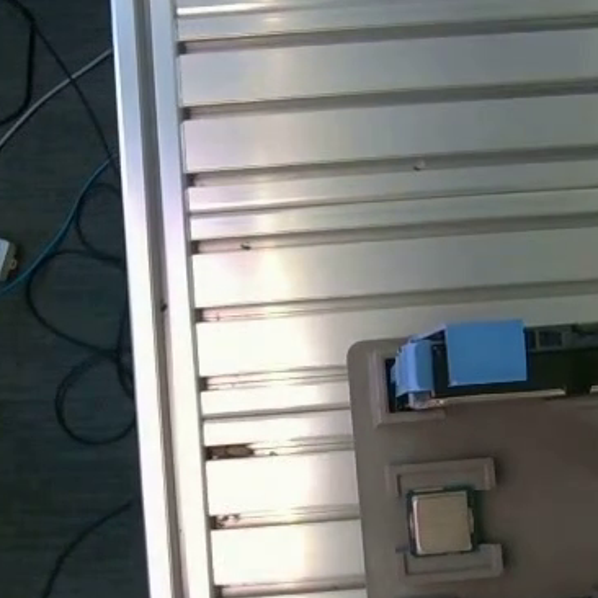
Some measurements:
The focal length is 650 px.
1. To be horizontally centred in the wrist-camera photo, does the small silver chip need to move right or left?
left
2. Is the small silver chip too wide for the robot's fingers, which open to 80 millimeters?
no
